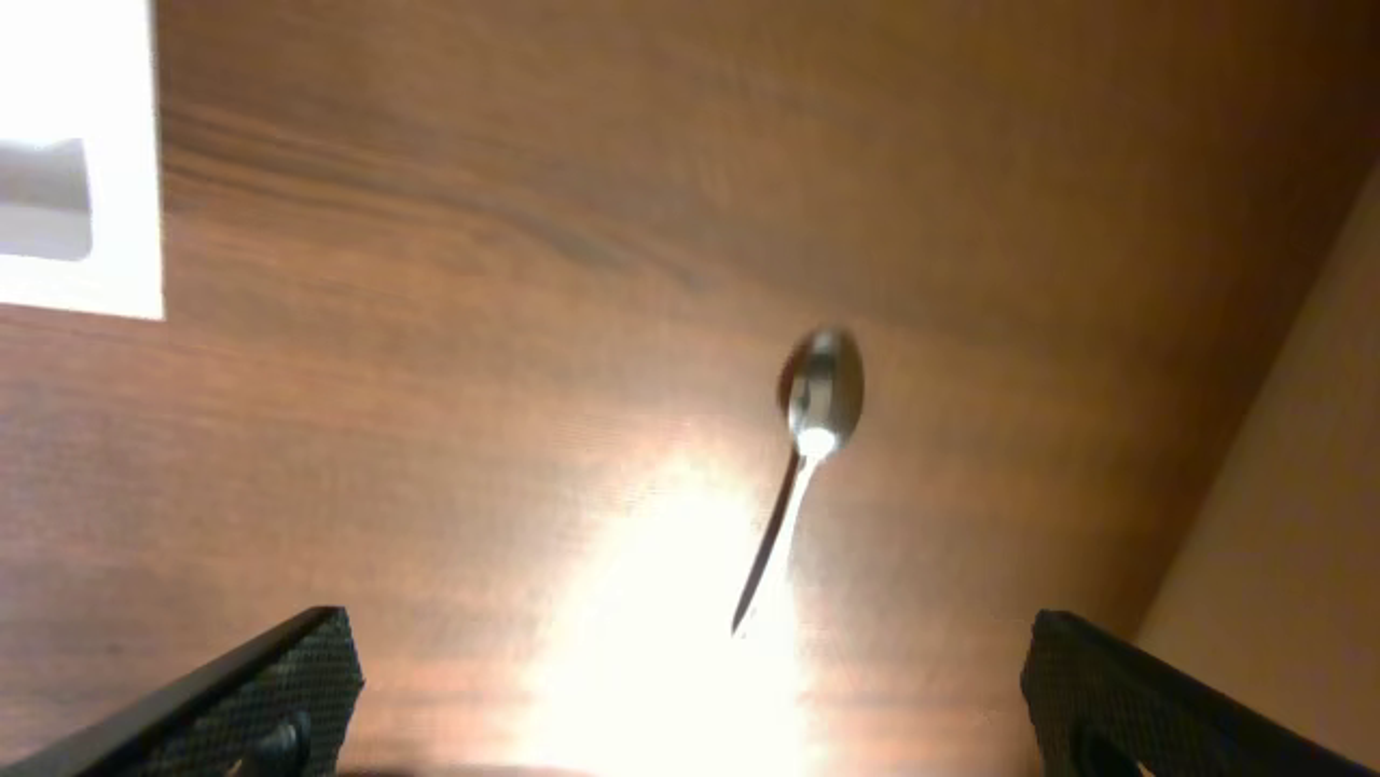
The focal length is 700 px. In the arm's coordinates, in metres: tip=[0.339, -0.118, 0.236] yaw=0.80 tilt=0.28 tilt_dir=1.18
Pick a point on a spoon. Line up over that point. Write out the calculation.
Spoon: at (822, 402)
Where the gripper would land: (549, 296)
Offset right in the picture ≈ 0.133 m
Offset up in the picture ≈ -0.059 m
Picture right, in the arm's axes = (cos(yaw), sin(yaw)) = (cos(0.80), sin(0.80)) = (0.697, 0.717)
Picture up, in the arm's axes = (-sin(yaw), cos(yaw)) = (-0.717, 0.697)
Move = offset right × picture right + offset up × picture up = 0.133 × (0.697, 0.717) + (-0.059) × (-0.717, 0.697) = (0.135, 0.054) m
Target = tip + move = (0.339, -0.118) + (0.135, 0.054) = (0.474, -0.064) m
Length of the move = √(0.135² + 0.054²) = 0.145 m
Lined up before the move (within 0.02 m)? 0.145 ≥ 0.02, so no
